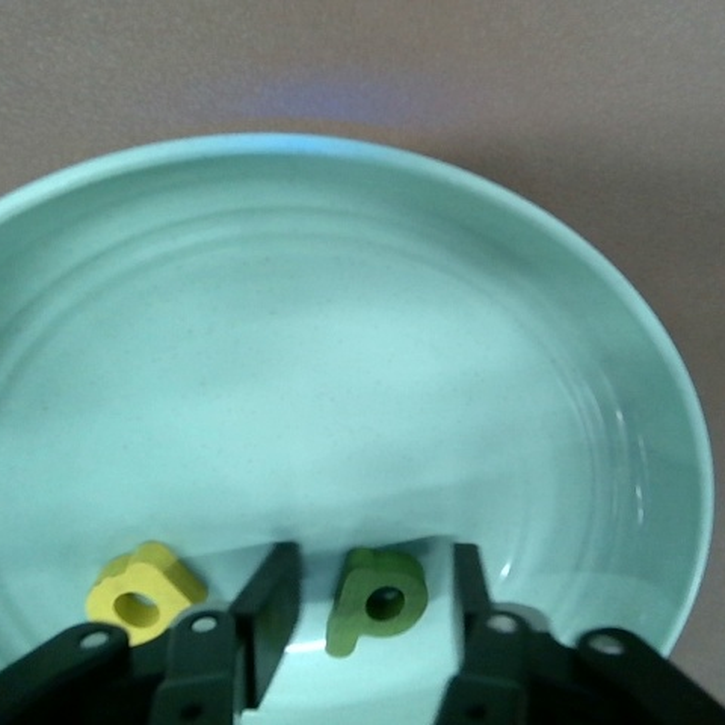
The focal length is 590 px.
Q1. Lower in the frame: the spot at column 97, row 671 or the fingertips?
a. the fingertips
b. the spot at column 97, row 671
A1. b.

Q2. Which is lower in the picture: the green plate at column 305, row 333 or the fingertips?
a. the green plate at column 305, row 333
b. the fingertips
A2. b.

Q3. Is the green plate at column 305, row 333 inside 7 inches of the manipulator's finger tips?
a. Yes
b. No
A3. a.

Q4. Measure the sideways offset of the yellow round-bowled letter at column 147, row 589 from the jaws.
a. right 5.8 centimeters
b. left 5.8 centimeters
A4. b.

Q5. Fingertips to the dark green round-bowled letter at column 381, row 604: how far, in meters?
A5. 0.007 meters.

